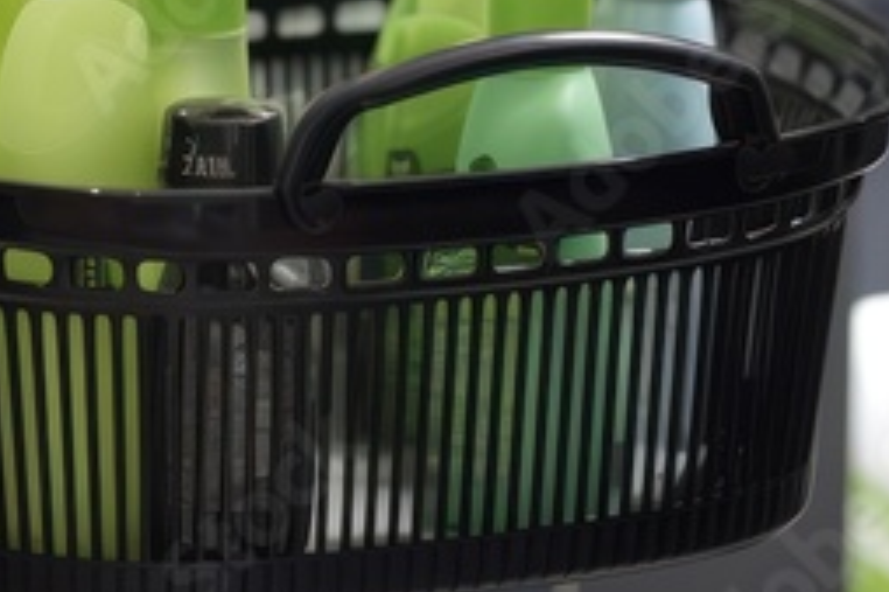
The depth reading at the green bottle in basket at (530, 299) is 1.31 m.
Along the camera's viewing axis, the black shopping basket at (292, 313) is 1.29 m out.
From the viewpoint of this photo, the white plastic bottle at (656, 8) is 1.42 m away.
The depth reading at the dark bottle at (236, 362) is 1.30 m.
